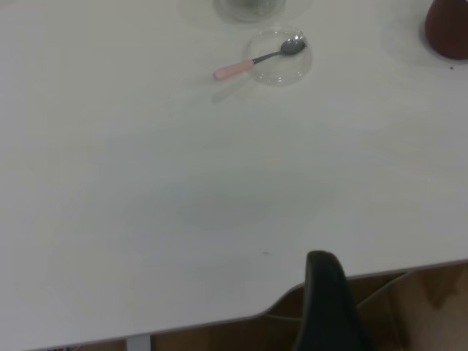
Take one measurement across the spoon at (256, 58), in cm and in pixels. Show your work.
Actual size ≈ 12.7 cm
Endpoints: (214, 74), (304, 41)
Size in pixels = sqrt((304 - 214)^2 + (74 - 41)^2) = 96 px
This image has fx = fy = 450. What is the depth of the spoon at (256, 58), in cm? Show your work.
Depth = focal length * actual size / size in pixels = 450 * 12.7 / 96 = 59.5 cm
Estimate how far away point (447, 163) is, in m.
0.514
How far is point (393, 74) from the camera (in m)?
0.566
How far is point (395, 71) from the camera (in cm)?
56.8
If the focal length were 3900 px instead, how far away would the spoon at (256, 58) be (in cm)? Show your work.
Depth = focal length * actual size / size in pixels = 3900 * 12.7 / 96 = 515.9 cm
